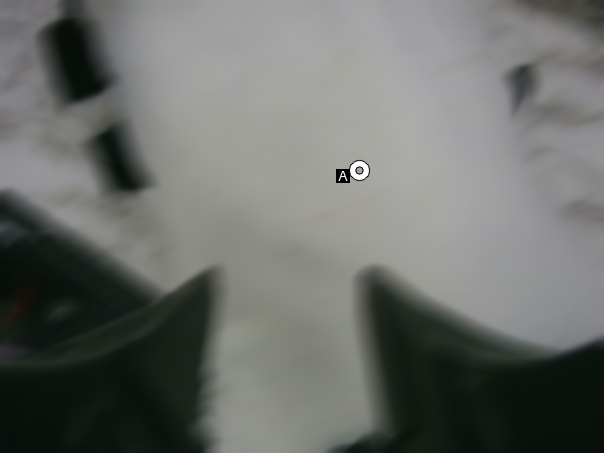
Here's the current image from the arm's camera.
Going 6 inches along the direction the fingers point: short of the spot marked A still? nope
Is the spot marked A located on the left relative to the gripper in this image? nope
